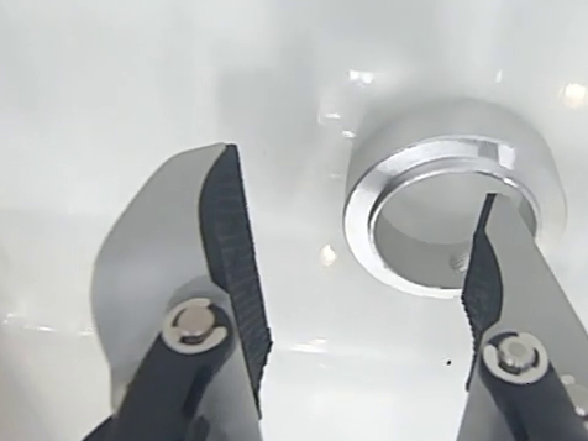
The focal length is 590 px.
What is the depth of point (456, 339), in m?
0.181
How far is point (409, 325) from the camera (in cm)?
17.8
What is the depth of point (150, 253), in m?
0.100
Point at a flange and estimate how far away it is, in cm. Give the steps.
Location: (420, 176)
Opposite edges: (350, 247), (543, 140)
Size in pixels = sqrt((543 - 350)^2 + (247 - 140)^2) = 221 px
Physical size: about 5.0 cm
Distance from the camera = focal length * physical size / size in pixels = 590 * 5.0 / 221 = 13.3 cm
